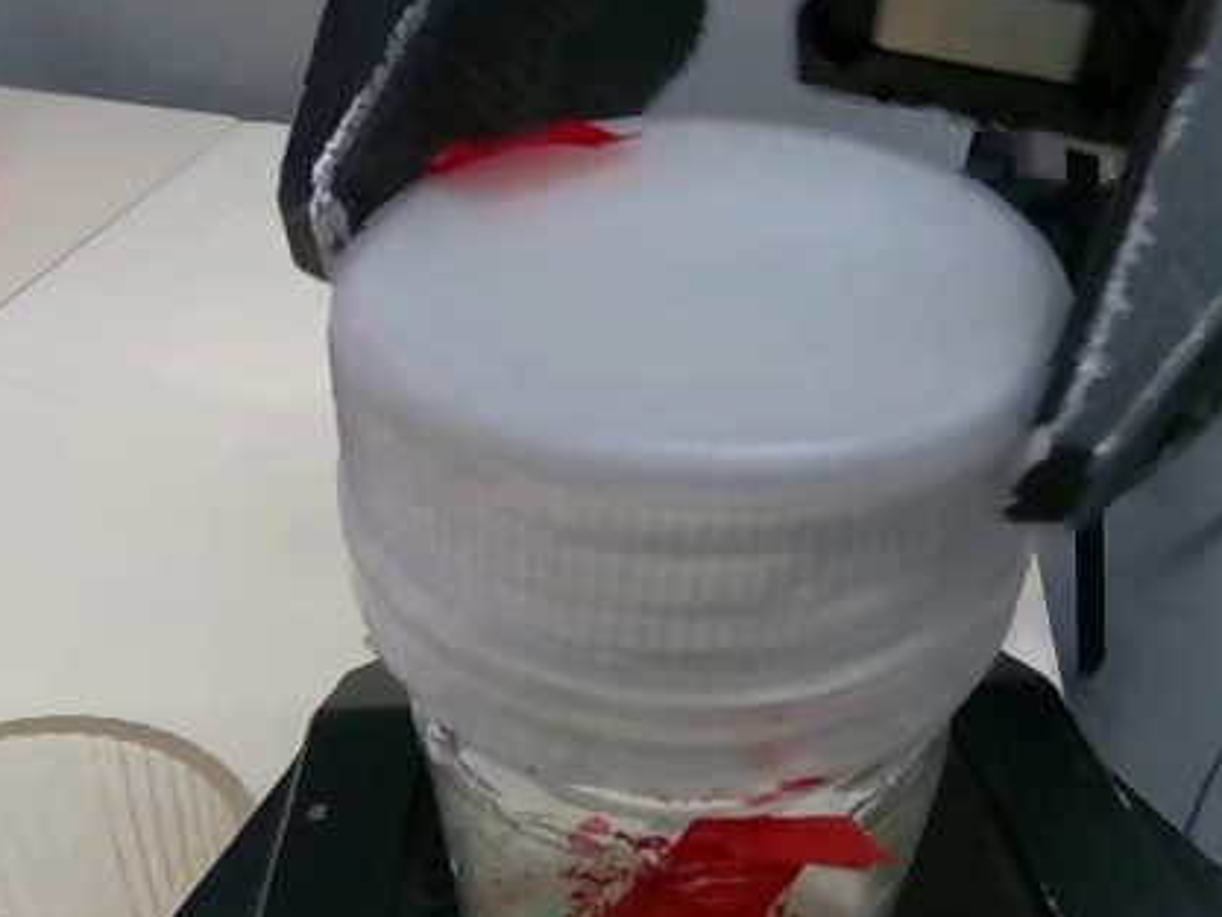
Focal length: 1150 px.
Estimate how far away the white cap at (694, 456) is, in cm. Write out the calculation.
Actual span ≈ 3.2 cm
Endpoints: (339, 400), (1001, 506)
Span in pixels = √((1001 − 339)² + (506 − 400)²) = 670 px
Distance = focal length × actual span / span in pixels = 1150 × 3.2 / 670 = 5.5 cm
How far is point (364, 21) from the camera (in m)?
0.068
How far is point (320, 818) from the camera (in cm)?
6.5
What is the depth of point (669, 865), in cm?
6.1
